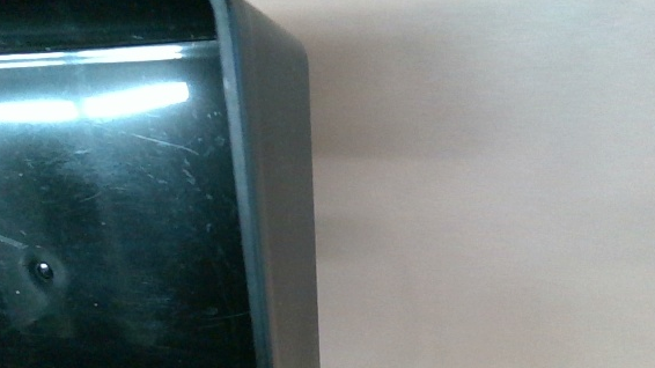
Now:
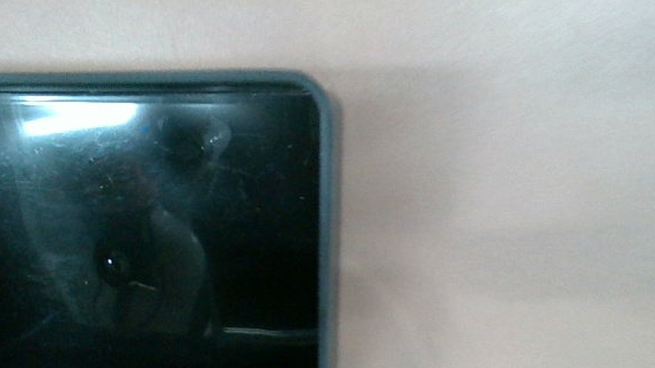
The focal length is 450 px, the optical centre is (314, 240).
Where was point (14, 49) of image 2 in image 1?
out of view
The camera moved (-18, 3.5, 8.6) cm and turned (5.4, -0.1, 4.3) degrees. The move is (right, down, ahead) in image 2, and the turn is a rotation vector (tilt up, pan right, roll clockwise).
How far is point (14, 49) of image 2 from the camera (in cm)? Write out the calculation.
In image 1: out of view, so can't triangulate
Depth by eye ≈ 26.9 cm
